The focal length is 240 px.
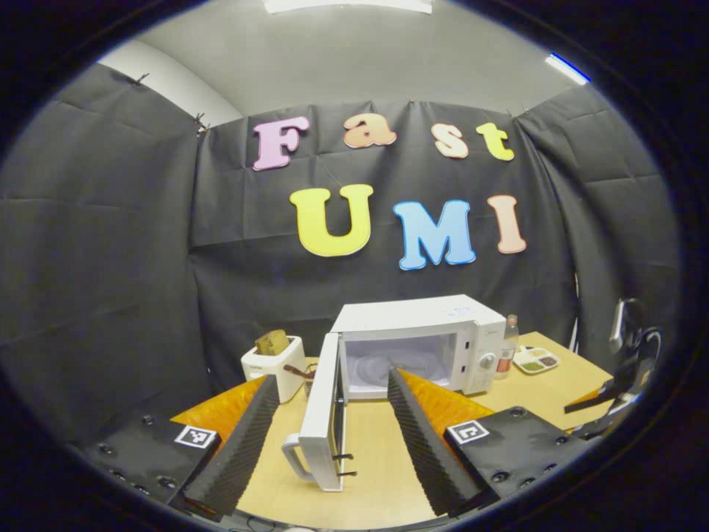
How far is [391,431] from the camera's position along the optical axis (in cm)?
43.5

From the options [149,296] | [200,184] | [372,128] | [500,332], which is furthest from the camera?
[372,128]

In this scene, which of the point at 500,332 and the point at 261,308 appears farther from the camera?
the point at 261,308

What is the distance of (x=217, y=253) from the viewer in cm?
91.3

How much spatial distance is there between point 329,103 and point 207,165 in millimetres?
798

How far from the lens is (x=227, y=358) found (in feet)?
3.005

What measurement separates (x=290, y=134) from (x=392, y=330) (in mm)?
1154

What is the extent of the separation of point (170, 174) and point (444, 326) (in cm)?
125.5

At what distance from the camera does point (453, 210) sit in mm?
1023

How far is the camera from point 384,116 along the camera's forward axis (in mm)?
1054

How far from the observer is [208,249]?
2.971 ft

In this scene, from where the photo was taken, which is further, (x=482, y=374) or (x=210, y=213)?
(x=210, y=213)

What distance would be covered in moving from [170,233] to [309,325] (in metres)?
0.758

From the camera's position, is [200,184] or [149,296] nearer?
[149,296]

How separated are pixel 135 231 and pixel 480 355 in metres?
1.214

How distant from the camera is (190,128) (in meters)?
0.883

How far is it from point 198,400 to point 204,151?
56.73 inches

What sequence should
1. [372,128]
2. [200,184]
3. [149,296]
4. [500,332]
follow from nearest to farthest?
[500,332] → [149,296] → [200,184] → [372,128]

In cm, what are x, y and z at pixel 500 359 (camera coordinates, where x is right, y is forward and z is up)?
(46.0, 57.1, -31.7)

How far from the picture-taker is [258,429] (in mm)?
83

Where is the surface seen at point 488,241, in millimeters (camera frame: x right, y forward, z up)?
(664, 1022, 138)

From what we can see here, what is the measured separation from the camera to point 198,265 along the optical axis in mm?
889

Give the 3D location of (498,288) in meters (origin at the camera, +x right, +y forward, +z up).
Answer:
(0.714, 1.006, -0.121)
